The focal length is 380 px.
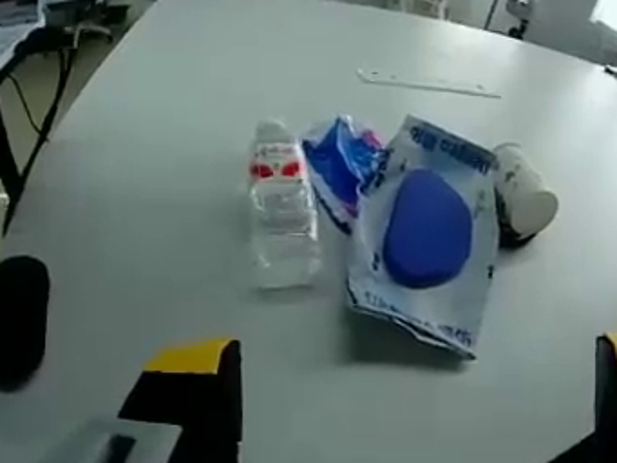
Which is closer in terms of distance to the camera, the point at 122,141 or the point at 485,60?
the point at 122,141

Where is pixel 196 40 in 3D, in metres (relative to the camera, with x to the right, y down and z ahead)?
(-0.229, -0.334, 0.629)

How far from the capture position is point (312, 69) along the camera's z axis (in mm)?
593

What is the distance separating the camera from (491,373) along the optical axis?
249 millimetres

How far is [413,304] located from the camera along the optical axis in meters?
0.274

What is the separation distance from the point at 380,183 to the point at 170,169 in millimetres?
213

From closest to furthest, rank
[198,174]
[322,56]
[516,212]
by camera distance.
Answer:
[516,212] < [198,174] < [322,56]

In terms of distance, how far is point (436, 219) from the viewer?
0.309 meters

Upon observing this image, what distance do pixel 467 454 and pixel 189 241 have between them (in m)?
0.262

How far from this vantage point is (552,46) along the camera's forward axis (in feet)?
7.981

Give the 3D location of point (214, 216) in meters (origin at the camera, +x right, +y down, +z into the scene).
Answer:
(-0.085, -0.012, 0.337)

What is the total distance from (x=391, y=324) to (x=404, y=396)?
59mm

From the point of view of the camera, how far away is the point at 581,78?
948 millimetres

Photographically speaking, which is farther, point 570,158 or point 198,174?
point 570,158

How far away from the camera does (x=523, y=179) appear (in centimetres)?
31.2

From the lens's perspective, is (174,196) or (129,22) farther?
(129,22)

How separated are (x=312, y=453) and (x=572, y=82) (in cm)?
118.1

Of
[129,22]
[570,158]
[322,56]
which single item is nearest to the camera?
[570,158]

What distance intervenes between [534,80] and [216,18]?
800mm

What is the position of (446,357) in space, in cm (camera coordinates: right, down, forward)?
(9.6, 9.6, 26.0)

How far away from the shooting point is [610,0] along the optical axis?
70.94 inches

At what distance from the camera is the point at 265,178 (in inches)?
11.77

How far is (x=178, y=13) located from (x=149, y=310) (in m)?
0.740
